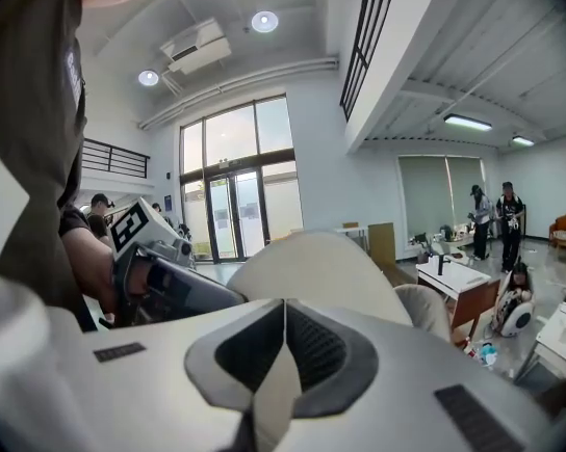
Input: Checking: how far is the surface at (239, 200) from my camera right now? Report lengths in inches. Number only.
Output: 154.5
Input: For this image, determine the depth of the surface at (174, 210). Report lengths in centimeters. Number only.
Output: 388.7
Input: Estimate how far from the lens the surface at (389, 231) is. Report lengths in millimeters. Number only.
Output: 3121
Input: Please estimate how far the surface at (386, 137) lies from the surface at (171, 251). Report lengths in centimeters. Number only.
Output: 424.7
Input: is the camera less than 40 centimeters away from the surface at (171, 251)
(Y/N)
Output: Y
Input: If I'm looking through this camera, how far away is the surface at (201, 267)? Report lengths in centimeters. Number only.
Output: 377.4
